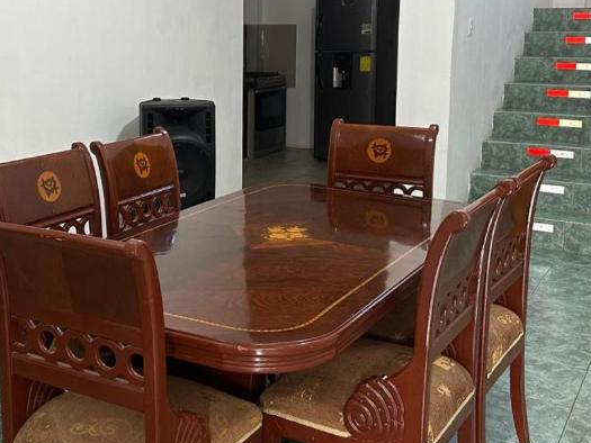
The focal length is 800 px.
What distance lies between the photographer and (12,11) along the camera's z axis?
361 centimetres

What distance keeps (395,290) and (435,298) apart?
0.74 ft

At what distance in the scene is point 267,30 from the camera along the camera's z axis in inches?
332

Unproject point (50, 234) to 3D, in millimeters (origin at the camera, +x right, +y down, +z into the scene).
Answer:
(-450, 25, 1443)

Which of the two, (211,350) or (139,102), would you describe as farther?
(139,102)

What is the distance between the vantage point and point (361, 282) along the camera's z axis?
6.49 feet

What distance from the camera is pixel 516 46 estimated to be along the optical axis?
622 cm

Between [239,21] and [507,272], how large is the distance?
348 centimetres

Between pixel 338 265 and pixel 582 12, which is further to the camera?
pixel 582 12

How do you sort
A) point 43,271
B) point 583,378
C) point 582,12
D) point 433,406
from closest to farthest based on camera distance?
point 43,271 < point 433,406 < point 583,378 < point 582,12

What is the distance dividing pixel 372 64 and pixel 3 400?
599 cm

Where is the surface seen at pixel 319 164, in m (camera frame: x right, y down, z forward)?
(0.21, -0.53, 7.48)

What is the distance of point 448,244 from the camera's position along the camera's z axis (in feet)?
5.61

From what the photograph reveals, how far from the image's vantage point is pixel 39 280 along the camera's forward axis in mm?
1550

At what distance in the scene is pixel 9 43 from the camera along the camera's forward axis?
11.9 feet

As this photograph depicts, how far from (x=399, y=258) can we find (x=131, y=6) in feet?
9.23

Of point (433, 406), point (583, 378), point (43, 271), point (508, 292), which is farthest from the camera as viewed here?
point (583, 378)

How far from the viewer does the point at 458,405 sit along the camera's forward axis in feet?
6.75

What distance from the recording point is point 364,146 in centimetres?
321

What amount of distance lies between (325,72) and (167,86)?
9.89 ft

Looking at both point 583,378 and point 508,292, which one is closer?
point 508,292

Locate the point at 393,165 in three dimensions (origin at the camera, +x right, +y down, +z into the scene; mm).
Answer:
(376, -219, 3156)

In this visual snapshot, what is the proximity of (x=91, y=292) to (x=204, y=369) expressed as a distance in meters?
0.67
